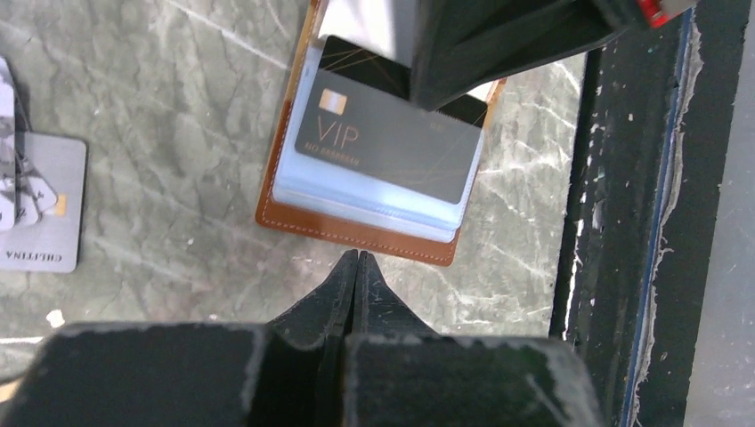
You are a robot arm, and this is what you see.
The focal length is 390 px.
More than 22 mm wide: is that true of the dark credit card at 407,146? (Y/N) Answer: Y.
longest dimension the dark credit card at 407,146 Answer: Around 84 mm.
